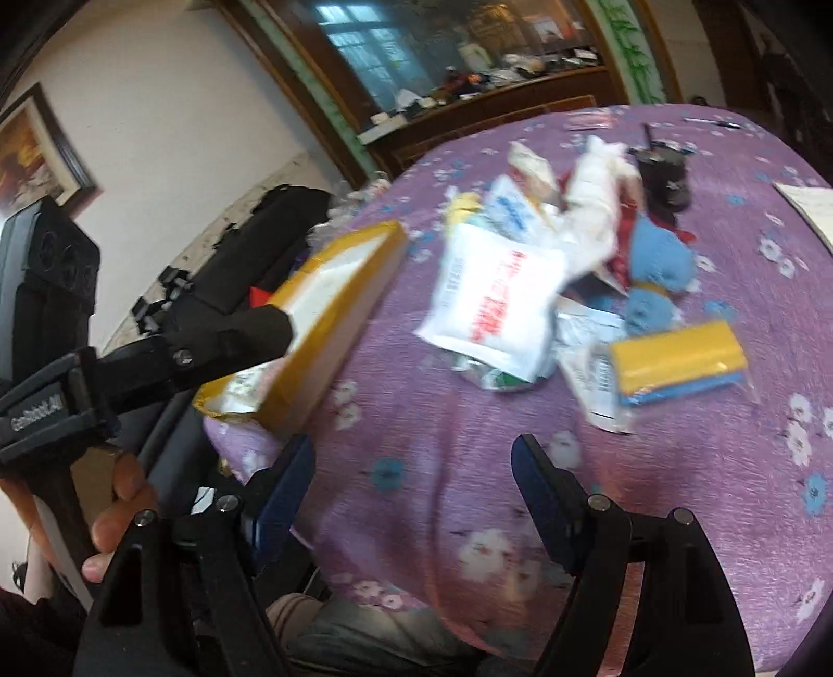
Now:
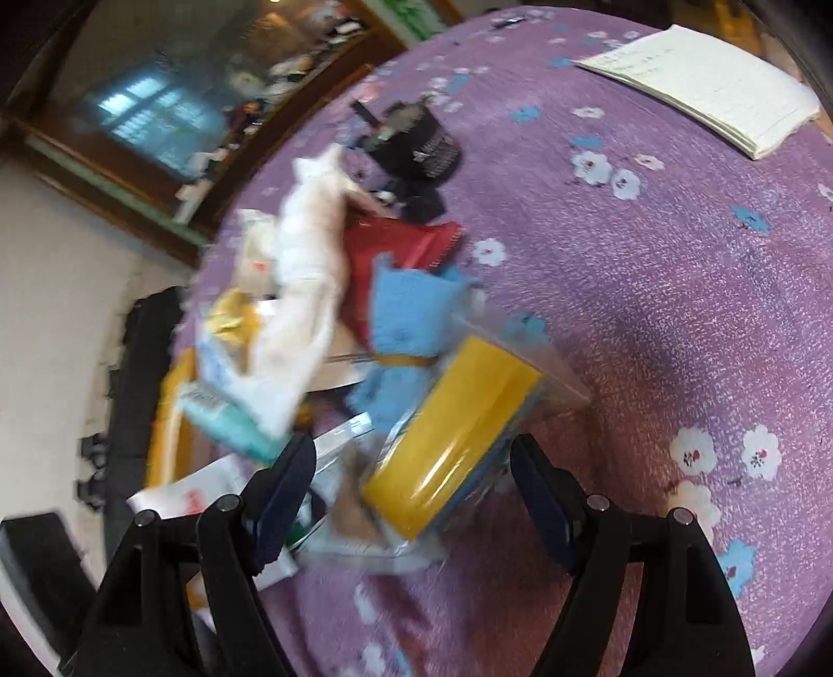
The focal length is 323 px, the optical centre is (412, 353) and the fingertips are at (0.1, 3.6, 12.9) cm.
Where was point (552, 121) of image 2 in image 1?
[751, 212]
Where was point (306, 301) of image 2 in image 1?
[604, 217]
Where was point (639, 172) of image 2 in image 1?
[795, 265]
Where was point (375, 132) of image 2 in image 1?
[648, 153]
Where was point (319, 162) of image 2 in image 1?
[611, 146]
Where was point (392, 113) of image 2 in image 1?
[660, 147]
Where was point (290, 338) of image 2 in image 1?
[594, 230]
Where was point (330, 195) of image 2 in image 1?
[621, 172]
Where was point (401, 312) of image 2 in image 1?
[667, 259]
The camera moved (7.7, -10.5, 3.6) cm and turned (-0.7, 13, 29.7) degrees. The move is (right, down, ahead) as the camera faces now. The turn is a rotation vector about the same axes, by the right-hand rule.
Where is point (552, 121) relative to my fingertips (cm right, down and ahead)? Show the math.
Match in image 1: (751, 212)
Lens distortion: too large to triangulate
Depth ≈ 16.5 cm
Right of the camera ≈ 9.7 cm
Down from the camera ≈ -16.1 cm
Offset = (right, down, depth) - fingertips = (9.7, -16.1, 16.5) - (0.1, 3.6, 12.9) = (9.6, -19.7, 3.6) cm
Would closing now pinch that exact spot? no
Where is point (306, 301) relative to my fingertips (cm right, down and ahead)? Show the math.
Match in image 1: (604, 217)
Lens distortion: too large to triangulate
Depth ≈ 15.0 cm
Right of the camera ≈ -5.2 cm
Down from the camera ≈ -2.5 cm
Offset = (right, down, depth) - fingertips = (-5.2, -2.5, 15.0) - (0.1, 3.6, 12.9) = (-5.3, -6.1, 2.1) cm
Would closing now pinch that exact spot? no
